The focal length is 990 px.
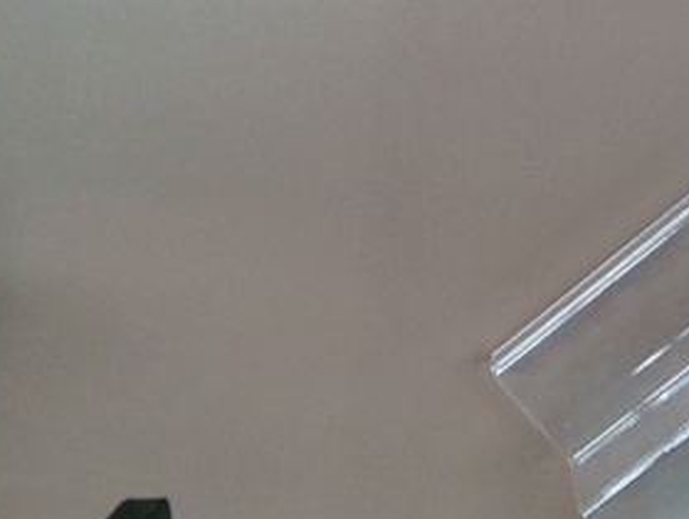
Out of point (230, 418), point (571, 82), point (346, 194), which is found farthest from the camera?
point (230, 418)

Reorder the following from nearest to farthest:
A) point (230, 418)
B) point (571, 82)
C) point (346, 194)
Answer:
point (571, 82) < point (346, 194) < point (230, 418)

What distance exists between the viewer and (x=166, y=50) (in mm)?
619

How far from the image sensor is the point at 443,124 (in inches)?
23.39

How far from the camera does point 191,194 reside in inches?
24.95

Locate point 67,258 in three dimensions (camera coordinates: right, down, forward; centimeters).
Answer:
(-16.8, -0.3, 65.8)

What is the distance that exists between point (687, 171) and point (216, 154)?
290mm

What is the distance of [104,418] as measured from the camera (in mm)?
677

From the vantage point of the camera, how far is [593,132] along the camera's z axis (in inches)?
22.71

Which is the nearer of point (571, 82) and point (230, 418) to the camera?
point (571, 82)

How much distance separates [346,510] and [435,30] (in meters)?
0.31

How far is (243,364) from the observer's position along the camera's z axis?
25.62 inches

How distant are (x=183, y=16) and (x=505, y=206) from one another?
226mm

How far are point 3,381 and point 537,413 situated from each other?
1.110 feet

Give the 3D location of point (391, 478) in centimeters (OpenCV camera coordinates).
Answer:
(3.1, 13.9, 64.8)

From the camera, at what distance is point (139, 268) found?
65.0 cm

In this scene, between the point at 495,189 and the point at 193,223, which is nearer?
the point at 495,189

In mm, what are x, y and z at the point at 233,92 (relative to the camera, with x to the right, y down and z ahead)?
(-67, -102, 616)

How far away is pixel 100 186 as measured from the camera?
0.65 metres

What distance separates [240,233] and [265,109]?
0.258 feet

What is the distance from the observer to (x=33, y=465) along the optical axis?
69.5cm

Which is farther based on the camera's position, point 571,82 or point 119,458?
point 119,458

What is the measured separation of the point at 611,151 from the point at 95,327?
34.1cm
